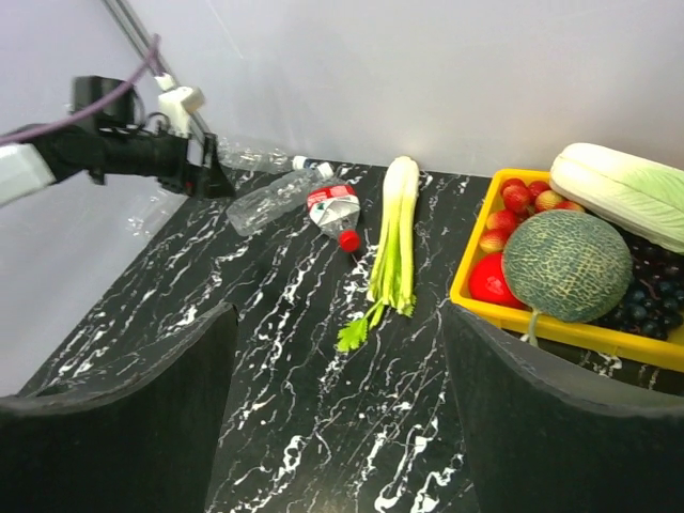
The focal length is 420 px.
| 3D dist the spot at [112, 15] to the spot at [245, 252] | 50.5 cm |
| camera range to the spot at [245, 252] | 77.4 cm |
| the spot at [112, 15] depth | 76.8 cm |
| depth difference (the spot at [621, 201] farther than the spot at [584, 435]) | 39.6 cm |
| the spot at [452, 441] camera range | 47.5 cm |
